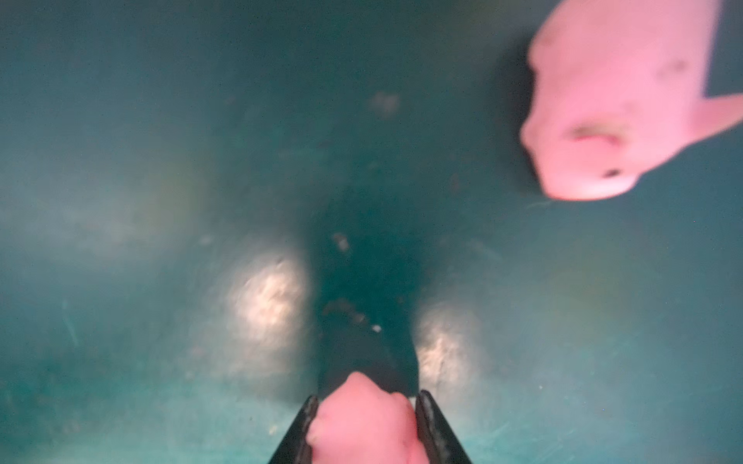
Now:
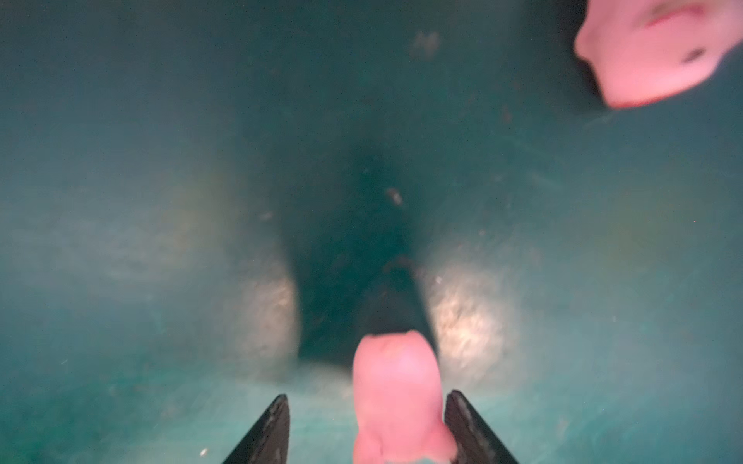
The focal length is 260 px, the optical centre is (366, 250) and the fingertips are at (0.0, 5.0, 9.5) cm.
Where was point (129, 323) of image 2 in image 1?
[36, 329]
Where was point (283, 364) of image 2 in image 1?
[208, 391]
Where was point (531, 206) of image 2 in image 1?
[473, 271]
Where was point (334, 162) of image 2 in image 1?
[282, 199]
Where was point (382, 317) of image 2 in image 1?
[318, 356]
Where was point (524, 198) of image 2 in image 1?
[467, 263]
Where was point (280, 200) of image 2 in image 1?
[222, 227]
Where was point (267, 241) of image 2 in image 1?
[204, 266]
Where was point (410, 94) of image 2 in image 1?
[365, 149]
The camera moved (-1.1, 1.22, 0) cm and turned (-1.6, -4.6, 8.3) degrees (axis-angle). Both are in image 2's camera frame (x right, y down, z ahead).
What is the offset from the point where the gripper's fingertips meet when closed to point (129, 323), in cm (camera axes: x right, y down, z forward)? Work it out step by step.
In image 1: (36, 329)
Lens distortion: small
Corrected for the turn = (36, 329) rotated by (1.6, 4.6, -8.3) degrees = (101, 355)
Parallax in y = 355 - 323 = 32 px
Pixels from centre = 355 - 250 = 105 px
Depth = (focal length * move down - pixels from centre * move ahead) / parallax = (260 * 1.22 - 105 * 0) / 32 = (317.2 - 0) / 32 = 317.2 / 32 = 9.9 cm
Right of the camera: about -9.1 cm
Down from the camera: about 2.6 cm
From the fingertips = (right, down, depth) - fingertips = (-9.1, 2.6, 9.9) - (0.0, 5.0, 9.5) = (-9.1, -2.4, 0.4) cm
Would closing now pinch that exact spot? no
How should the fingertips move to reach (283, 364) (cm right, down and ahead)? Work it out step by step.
In image 1: (208, 391)
Lens distortion: small
Corrected for the turn = (208, 391) rotated by (1.6, 4.6, -8.3) degrees = (257, 395)
Parallax in y = 395 - 364 = 31 px
Pixels from centre = 395 - 250 = 145 px
Depth = (focal length * move down - pixels from centre * move ahead) / parallax = (260 * 1.22 - 145 * 0) / 31 = (317.2 - 0) / 31 = 317.2 / 31 = 10.2 cm
Right of the camera: about -3.3 cm
Down from the camera: about 4.2 cm
From the fingertips = (right, down, depth) - fingertips = (-3.3, 4.2, 10.2) - (0.0, 5.0, 9.5) = (-3.3, -0.8, 0.7) cm
Would closing now pinch that exact spot? maybe
